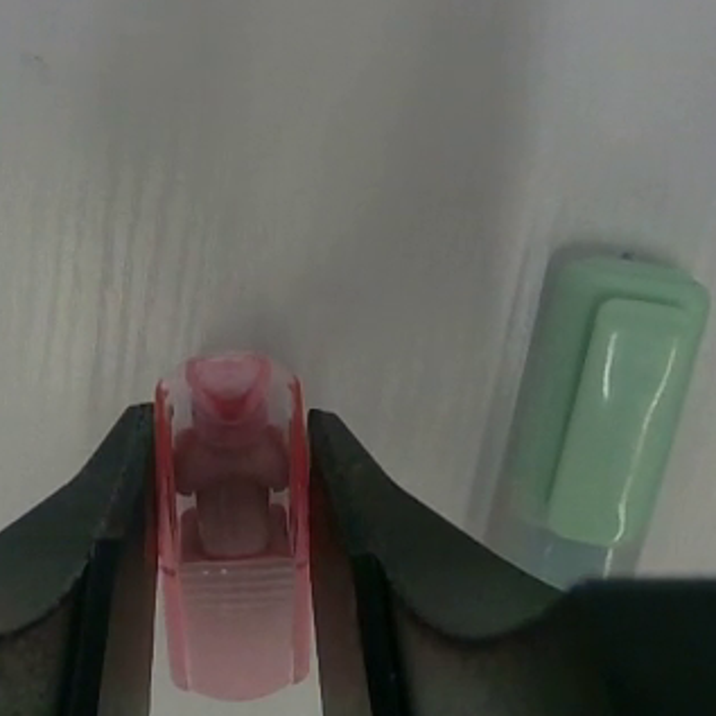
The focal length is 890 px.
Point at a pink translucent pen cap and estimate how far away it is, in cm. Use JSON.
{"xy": [229, 412], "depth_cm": 14.0}
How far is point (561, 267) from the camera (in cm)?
14.9
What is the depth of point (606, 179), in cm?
14.5
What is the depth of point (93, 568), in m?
0.082
